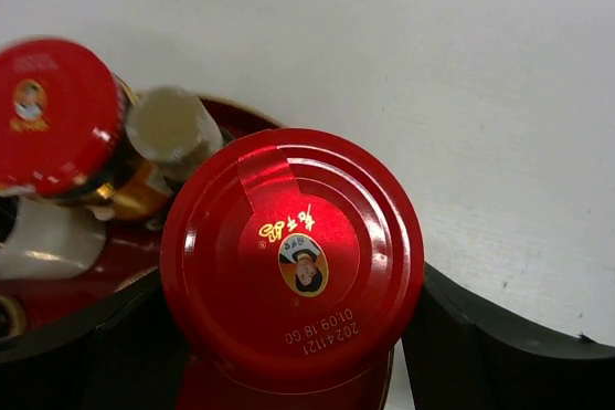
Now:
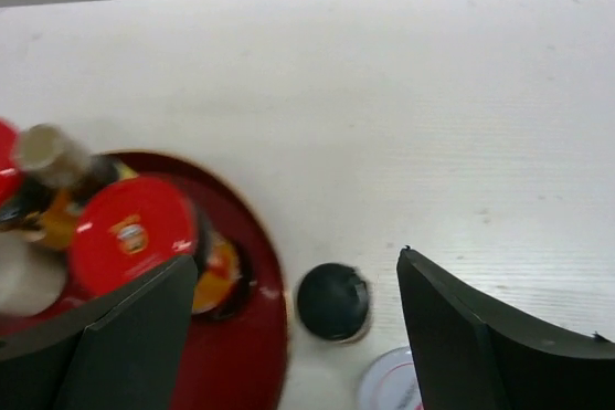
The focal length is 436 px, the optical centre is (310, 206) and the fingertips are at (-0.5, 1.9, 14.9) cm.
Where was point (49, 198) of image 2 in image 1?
[134, 170]
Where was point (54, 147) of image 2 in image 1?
[196, 132]
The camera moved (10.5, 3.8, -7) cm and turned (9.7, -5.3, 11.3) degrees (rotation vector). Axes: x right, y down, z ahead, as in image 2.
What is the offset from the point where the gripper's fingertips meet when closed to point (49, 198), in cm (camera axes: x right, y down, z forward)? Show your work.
In image 1: (134, 170)
Lens distortion: small
With the camera's turn undone = (134, 170) rotated by (-9.7, 5.3, -11.3) degrees = (182, 274)
Parallax in x = 182 − 49 = 133 px
Pixels from centre = 182 − 310 = -128 px
Depth = (focal length × move right − pixels from centre × move ahead) / parallax = (436 × 10.5 − (-128) × (-7)) / 133 = (4578 − 896) / 133 = 3682 / 133 = 27.7 cm
Right of the camera ≈ -16.8 cm
Down from the camera ≈ -0.5 cm
From the fingertips = (right, down, depth) − fingertips = (-16.8, -0.5, 27.7) − (-0.5, 1.9, 14.9) = (-16.3, -2.4, 12.8) cm
Between the fingers? no
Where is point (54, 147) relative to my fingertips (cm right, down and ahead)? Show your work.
In image 1: (196, 132)
Lens distortion: small
With the camera's turn undone = (196, 132) rotated by (-9.7, 5.3, -11.3) degrees = (234, 226)
Parallax in x = 234 − 54 = 180 px
Pixels from centre = 234 − 310 = -76 px
Depth = (focal length × move right − pixels from centre × move ahead) / parallax = (436 × 10.5 − (-76) × (-7)) / 180 = (4578 − 532) / 180 = 4046 / 180 = 22.5 cm
Right of the camera = (x − centre x) × depth / focal length = (54 − 310) × 22.5 / 436 = -13.2 cm
Down from the camera = (y − centre y) × depth / focal length = (147 − 206) × 22.5 / 436 = -3.0 cm
From the fingertips = (right, down, depth) − fingertips = (-13.2, -3.0, 22.5) − (-0.5, 1.9, 14.9) = (-12.7, -4.9, 7.6) cm
Between the fingers? no
